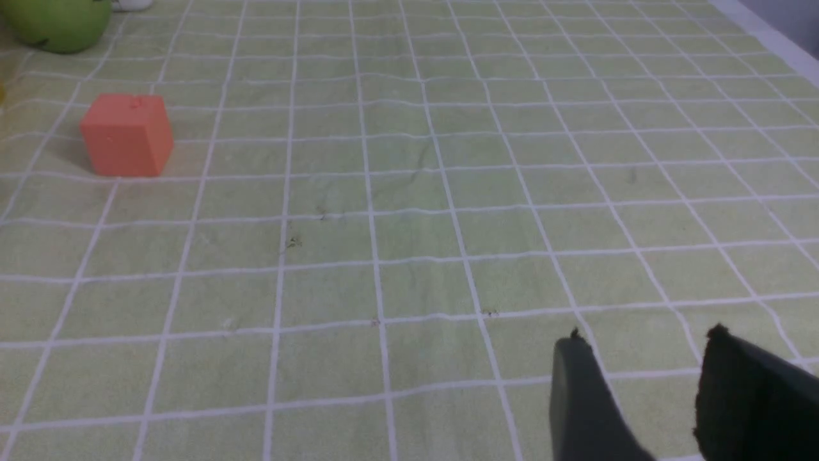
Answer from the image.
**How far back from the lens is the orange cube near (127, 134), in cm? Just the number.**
32.3

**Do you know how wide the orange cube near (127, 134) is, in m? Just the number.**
0.050

